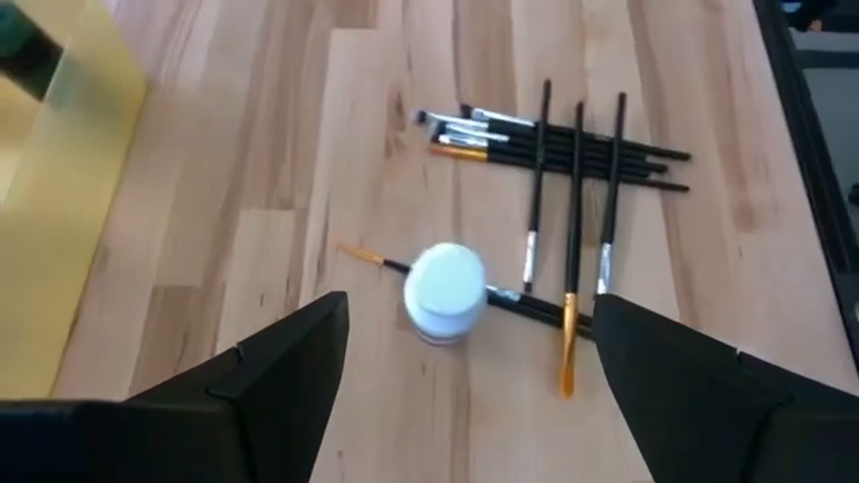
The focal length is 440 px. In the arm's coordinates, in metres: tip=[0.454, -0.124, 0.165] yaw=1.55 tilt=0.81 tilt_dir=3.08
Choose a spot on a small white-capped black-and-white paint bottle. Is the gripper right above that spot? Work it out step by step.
Small white-capped black-and-white paint bottle: pixel (444, 290)
Going straight down, the gripper lands at: (443, 395)
Gap right in the picture ≈ -0.004 m
Gap up in the picture ≈ 0.022 m
Picture right, in the arm's axes = (cos(yaw), sin(yaw)) = (cos(1.55), sin(1.55)) = (0.021, 1.000)
Picture up, in the arm's axes = (-sin(yaw), cos(yaw)) = (-1.000, 0.021)
Move = gap right × picture right + gap up × picture up = -0.004 × (0.021, 1.000) + 0.022 × (-1.000, 0.021) = (-0.022, -0.004) m
Goal = tip + move = (0.454, -0.124) + (-0.022, -0.004) = (0.432, -0.128) m
Length of the move = √((-0.022)² + (-0.004)²) = 0.022 m
Lined up (within 0.02 m)? 0.022 ≥ 0.02, so no
